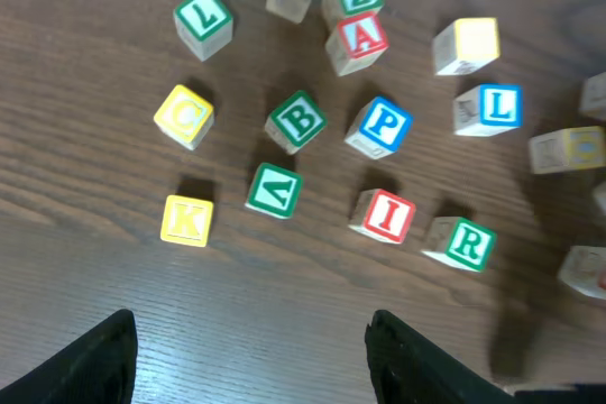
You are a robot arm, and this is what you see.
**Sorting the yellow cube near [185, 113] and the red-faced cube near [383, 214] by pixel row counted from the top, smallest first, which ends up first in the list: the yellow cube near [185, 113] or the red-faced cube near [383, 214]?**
The yellow cube.

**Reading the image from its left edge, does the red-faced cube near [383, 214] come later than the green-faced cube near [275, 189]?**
Yes.

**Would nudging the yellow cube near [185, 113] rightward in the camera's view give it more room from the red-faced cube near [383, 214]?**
No.

